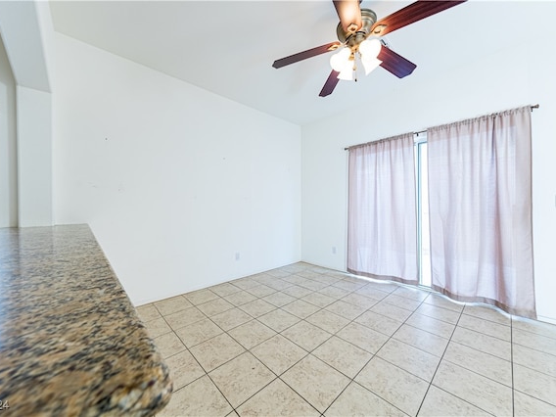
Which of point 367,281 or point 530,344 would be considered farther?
point 367,281

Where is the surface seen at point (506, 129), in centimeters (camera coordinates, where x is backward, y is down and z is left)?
(-230, -79, -229)

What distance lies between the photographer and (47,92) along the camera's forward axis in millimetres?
1818

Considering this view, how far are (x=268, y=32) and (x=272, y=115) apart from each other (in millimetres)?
1827

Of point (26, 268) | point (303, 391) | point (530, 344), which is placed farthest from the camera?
point (530, 344)

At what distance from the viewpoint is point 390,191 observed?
10.3ft

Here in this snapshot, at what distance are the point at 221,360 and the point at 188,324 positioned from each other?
0.63 meters

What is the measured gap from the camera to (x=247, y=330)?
1975 mm

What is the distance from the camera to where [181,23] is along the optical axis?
1.85m

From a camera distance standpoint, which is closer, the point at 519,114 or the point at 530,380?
the point at 530,380

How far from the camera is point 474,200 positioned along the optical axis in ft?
8.16

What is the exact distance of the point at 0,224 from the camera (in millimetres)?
1662

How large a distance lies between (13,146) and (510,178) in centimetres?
463

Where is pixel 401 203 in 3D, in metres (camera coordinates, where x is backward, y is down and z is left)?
(-3.03, -0.07, -1.67)

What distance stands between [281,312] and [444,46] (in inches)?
124

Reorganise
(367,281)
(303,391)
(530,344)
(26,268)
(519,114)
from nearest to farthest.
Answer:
1. (26,268)
2. (303,391)
3. (530,344)
4. (519,114)
5. (367,281)

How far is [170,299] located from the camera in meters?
2.56

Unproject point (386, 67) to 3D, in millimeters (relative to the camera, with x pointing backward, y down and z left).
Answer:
(-1945, -1242, -938)

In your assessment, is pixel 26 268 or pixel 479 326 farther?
pixel 479 326

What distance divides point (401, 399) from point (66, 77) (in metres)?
3.76

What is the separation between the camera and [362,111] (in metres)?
3.38

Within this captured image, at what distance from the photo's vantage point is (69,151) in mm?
1986

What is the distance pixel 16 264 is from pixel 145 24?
2188mm
